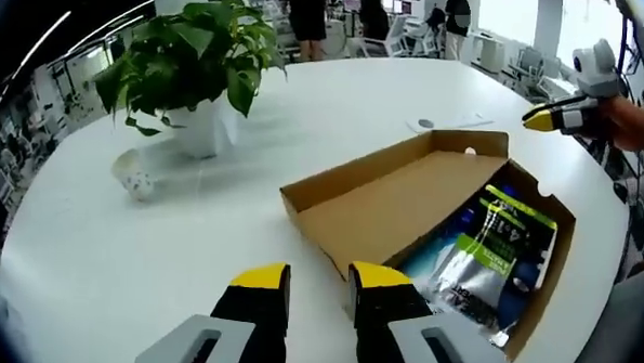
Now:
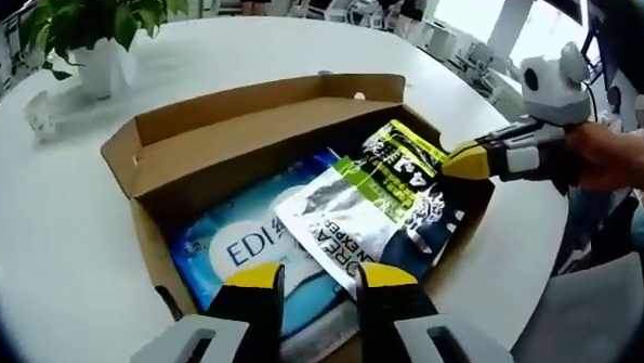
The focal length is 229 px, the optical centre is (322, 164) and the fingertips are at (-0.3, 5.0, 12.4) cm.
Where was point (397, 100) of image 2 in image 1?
[503, 154]
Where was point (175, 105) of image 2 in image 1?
[321, 176]
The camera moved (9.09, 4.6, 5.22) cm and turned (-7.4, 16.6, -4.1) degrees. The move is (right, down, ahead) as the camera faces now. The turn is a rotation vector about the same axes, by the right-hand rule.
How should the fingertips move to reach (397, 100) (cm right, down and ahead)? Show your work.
In image 1: (503, 154)
Lens distortion: too large to triangulate
Estimated depth ≈ 27.2 cm
Right of the camera ≈ 9.6 cm
Down from the camera ≈ -8.2 cm
From the fingertips = (right, down, depth) − fingertips = (9.6, -8.2, 27.2) − (-0.3, 5.0, 12.4) = (9.9, -13.2, 14.8) cm
Would closing now pinch that exact spot? no
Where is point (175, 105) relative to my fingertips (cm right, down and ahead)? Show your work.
In image 1: (321, 176)
Lens distortion: too large to triangulate
Estimated depth ≈ 23.1 cm
Right of the camera ≈ -17.8 cm
Down from the camera ≈ -7.2 cm
From the fingertips = (right, down, depth) − fingertips = (-17.8, -7.2, 23.1) − (-0.3, 5.0, 12.4) = (-17.5, -12.2, 10.7) cm
Would closing now pinch that exact spot? no
